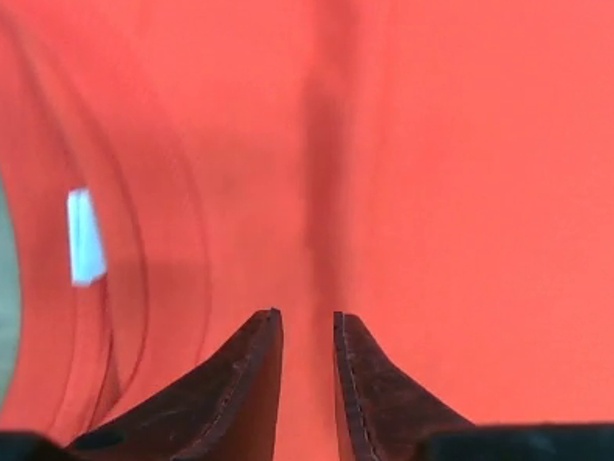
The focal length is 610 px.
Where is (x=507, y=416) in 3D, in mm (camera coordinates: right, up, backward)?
(84, -78, -250)

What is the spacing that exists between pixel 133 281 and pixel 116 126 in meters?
0.050

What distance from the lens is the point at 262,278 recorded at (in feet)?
0.696

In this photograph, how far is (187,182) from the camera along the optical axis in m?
0.200

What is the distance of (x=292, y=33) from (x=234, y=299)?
0.090 metres

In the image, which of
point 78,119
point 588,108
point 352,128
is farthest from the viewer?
point 588,108

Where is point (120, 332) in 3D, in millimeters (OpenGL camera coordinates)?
(-62, -34, -204)

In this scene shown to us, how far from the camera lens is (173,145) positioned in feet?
0.645

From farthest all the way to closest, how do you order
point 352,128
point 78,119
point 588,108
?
point 588,108
point 352,128
point 78,119

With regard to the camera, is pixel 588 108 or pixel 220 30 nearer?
pixel 220 30

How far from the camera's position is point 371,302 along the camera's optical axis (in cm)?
22.4

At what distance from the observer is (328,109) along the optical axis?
20.6 cm

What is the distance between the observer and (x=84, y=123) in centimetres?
18.9

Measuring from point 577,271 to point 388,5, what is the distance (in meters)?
0.130

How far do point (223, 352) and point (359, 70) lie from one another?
12.4 centimetres

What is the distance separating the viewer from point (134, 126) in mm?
193

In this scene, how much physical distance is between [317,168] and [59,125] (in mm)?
82

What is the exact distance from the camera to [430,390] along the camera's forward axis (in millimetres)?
238

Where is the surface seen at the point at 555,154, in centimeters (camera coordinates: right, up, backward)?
(9.5, 2.9, -23.1)

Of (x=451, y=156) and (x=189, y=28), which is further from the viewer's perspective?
(x=451, y=156)

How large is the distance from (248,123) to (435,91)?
0.067 m

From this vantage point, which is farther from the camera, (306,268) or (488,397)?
(488,397)

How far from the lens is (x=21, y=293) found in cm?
19.4
